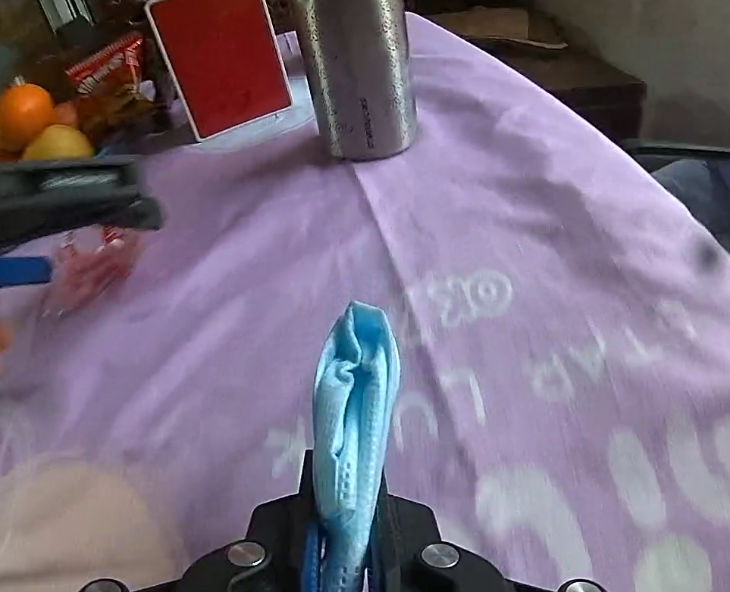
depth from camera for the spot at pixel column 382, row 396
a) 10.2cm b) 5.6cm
a
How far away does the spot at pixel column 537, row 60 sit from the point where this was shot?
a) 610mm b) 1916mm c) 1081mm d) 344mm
c
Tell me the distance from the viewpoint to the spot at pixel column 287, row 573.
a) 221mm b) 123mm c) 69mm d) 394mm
c
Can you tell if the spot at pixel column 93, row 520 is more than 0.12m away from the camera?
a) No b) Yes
b
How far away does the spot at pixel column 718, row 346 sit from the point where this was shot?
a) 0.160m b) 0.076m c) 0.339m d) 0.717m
a
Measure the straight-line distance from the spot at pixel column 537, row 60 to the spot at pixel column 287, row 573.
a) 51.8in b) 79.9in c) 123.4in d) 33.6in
a
